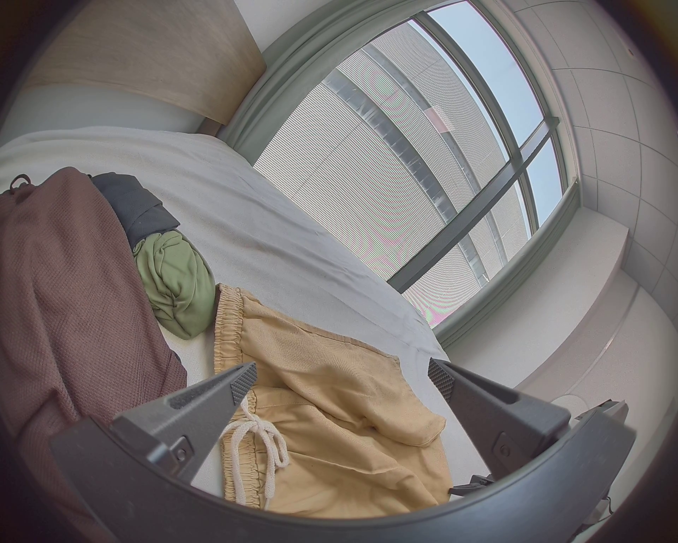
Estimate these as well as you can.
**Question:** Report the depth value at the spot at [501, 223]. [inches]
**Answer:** 51.4

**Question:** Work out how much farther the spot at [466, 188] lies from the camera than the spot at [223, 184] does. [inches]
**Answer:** 30.1

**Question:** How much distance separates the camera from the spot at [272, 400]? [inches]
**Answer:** 6.1

